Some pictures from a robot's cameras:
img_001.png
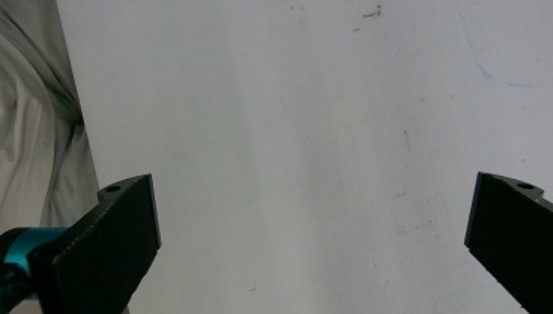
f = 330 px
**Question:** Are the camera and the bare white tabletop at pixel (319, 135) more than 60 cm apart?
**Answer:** no

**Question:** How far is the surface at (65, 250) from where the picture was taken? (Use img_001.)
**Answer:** 6.0 cm

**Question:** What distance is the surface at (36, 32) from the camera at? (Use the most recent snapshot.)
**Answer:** 38.6 cm

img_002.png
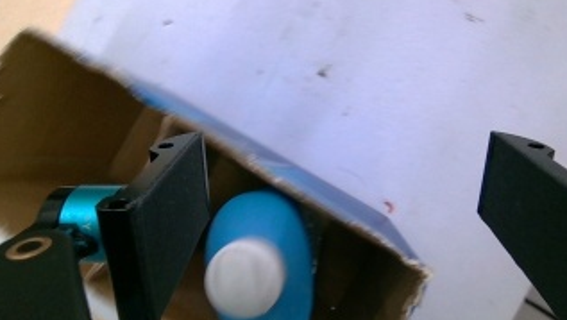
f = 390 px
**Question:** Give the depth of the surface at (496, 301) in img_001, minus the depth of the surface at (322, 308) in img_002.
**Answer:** -11.2 cm

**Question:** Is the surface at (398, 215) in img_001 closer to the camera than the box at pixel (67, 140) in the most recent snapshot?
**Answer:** yes

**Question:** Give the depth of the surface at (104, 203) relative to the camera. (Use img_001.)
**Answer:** 7.7 cm

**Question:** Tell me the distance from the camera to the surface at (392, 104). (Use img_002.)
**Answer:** 34.5 cm

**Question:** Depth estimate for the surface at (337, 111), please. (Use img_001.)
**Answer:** 24.3 cm

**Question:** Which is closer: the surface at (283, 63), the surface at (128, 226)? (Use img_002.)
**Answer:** the surface at (128, 226)

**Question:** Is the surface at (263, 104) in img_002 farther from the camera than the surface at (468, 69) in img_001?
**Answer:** yes

